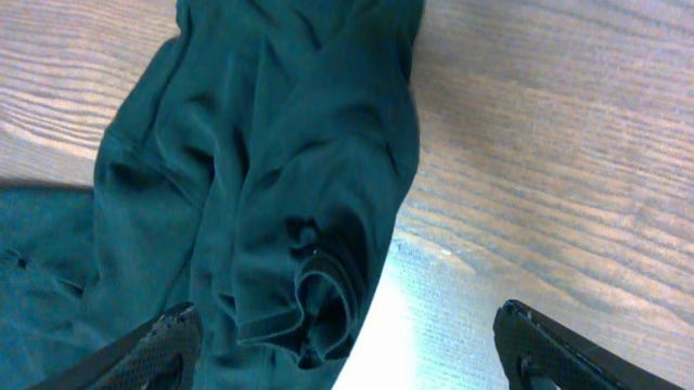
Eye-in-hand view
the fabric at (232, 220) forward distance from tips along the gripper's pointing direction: 5.8 in
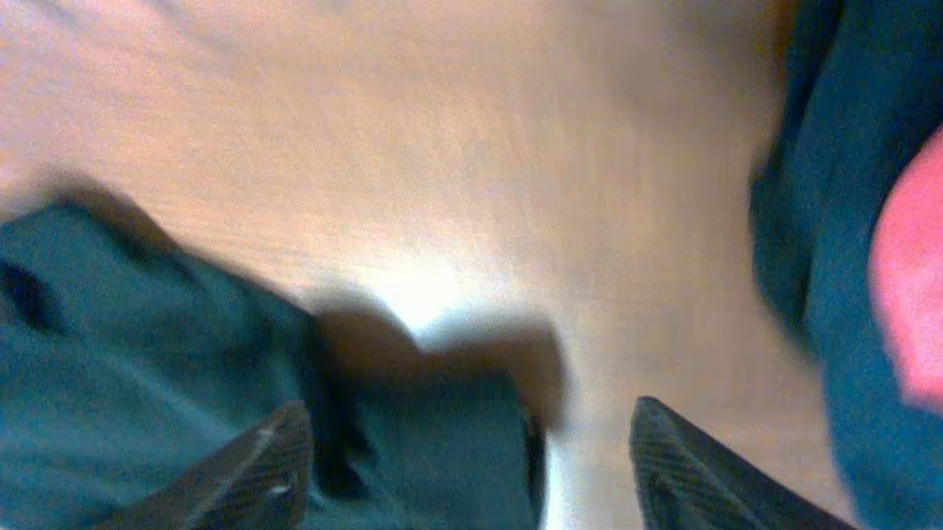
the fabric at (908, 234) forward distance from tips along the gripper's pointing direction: 2.4 in
